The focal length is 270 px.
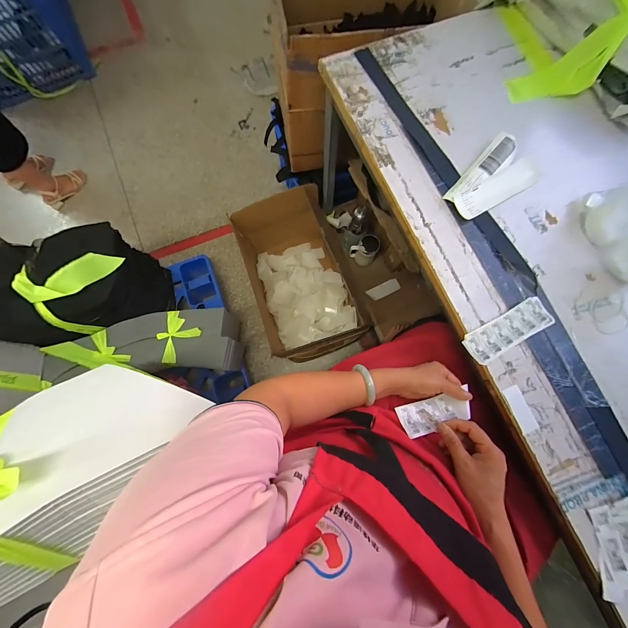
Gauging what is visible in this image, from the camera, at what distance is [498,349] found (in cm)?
46.6

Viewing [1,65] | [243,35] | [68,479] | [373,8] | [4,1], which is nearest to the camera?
[68,479]

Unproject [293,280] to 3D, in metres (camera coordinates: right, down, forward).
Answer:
(-0.092, -0.152, 1.242)

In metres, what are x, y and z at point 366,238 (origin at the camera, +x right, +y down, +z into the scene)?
(0.192, -0.278, 1.009)

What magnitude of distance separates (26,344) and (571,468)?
135.9 centimetres

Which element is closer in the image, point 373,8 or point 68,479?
point 68,479

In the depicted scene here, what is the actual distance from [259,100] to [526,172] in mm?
1440

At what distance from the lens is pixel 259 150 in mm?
1435

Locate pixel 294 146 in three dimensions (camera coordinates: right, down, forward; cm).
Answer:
(-6.7, -56.3, 92.0)

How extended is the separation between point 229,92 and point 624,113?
162.1cm

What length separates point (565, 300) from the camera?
1.706 ft

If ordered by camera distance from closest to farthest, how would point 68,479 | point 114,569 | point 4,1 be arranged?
1. point 114,569
2. point 68,479
3. point 4,1

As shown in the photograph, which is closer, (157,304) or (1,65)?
(157,304)

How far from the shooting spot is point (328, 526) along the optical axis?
0.673 ft

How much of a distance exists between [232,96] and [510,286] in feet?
5.49

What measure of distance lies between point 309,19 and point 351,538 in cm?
129.1

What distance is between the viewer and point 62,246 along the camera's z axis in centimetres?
75.8

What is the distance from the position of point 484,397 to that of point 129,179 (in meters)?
1.74

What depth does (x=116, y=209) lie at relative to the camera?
4.418ft

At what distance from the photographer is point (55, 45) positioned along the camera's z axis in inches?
53.39

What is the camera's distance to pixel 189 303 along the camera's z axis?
1139 mm

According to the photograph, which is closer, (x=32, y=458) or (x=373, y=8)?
(x=32, y=458)

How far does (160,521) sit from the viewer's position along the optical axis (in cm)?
16.2
